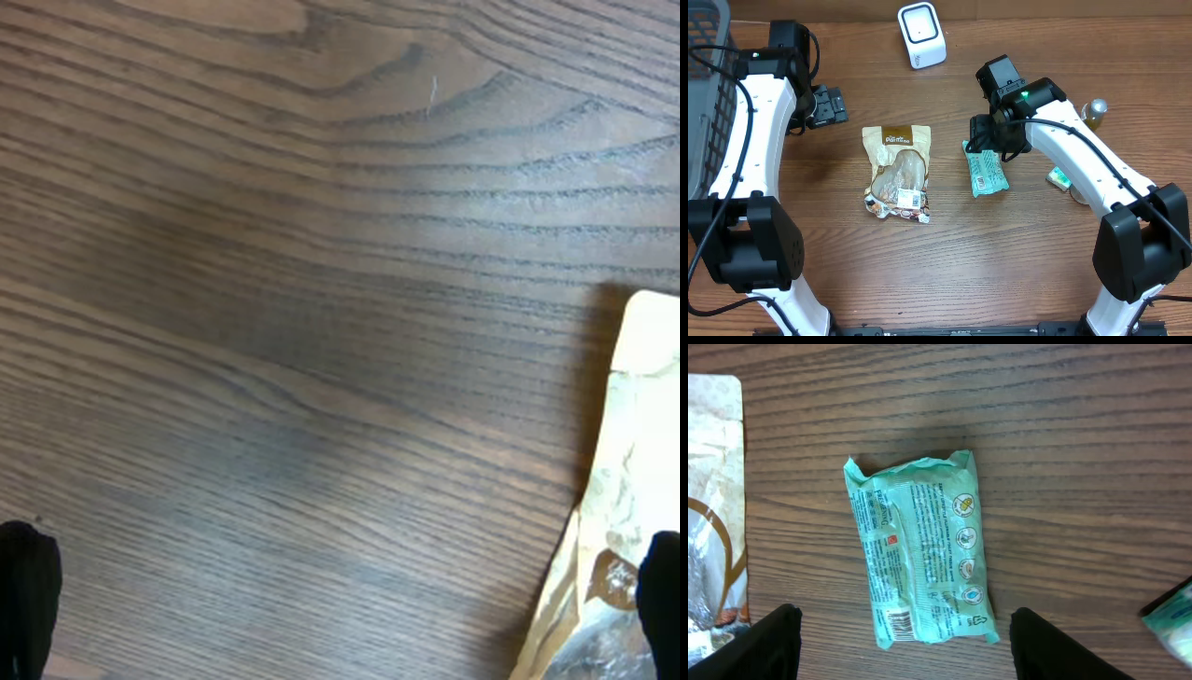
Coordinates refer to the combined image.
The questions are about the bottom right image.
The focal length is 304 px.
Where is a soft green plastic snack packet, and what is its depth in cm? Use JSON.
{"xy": [920, 544], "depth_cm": 16.7}
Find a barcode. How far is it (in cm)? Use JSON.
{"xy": [898, 620], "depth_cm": 18.4}
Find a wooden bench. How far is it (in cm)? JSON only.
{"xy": [1084, 437], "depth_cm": 17.1}
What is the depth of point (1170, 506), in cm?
17.3
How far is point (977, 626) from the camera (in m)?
0.179
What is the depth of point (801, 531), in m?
0.205
